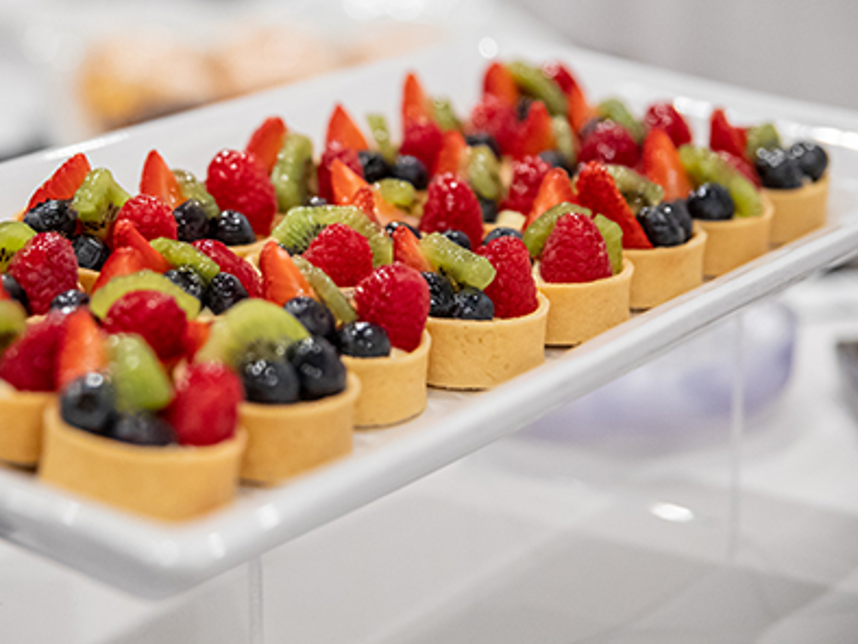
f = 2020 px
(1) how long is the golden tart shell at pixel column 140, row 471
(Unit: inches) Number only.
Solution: 2
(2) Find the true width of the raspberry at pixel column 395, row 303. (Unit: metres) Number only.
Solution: 0.02
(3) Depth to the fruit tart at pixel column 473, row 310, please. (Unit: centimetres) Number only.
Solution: 58
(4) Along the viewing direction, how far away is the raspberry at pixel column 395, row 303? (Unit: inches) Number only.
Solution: 22
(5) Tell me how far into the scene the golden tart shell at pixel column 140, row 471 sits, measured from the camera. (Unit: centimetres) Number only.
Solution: 48
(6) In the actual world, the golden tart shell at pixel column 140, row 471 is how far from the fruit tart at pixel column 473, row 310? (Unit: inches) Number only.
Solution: 5
